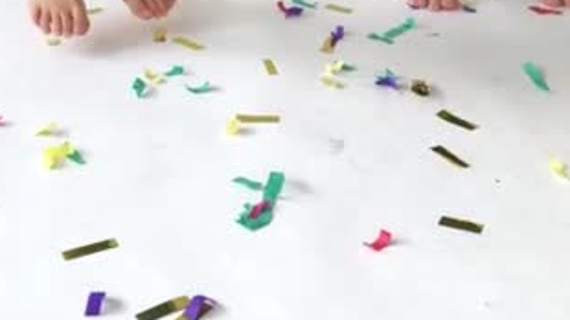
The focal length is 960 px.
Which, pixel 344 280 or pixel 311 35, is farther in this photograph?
pixel 311 35

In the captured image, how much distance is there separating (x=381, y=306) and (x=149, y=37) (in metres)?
0.52

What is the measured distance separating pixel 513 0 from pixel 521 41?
0.13m

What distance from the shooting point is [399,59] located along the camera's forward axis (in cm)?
111

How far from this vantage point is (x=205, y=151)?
0.93 meters

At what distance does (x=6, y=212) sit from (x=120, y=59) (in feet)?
1.00

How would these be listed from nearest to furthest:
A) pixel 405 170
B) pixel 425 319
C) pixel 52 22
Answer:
pixel 425 319 < pixel 405 170 < pixel 52 22

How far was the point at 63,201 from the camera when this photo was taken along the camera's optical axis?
848mm

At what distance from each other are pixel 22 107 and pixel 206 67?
209 millimetres

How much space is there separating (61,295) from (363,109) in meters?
0.39

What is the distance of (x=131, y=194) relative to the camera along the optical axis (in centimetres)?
86

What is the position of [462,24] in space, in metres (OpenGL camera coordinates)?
(0.22, 0.17, -1.20)

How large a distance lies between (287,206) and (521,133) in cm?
27

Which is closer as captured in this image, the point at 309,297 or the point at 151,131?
the point at 309,297

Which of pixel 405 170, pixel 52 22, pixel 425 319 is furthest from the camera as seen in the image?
pixel 52 22

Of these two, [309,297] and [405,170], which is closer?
[309,297]

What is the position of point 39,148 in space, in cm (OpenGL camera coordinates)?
(-23, 1, -92)

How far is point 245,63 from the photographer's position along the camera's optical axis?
1.09 metres

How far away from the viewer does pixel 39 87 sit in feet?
3.35

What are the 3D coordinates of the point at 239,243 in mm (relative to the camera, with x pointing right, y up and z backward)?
(-38, -70, -810)

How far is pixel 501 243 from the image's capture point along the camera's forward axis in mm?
825

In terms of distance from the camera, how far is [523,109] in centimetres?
102

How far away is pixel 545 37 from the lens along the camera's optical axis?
3.86 ft
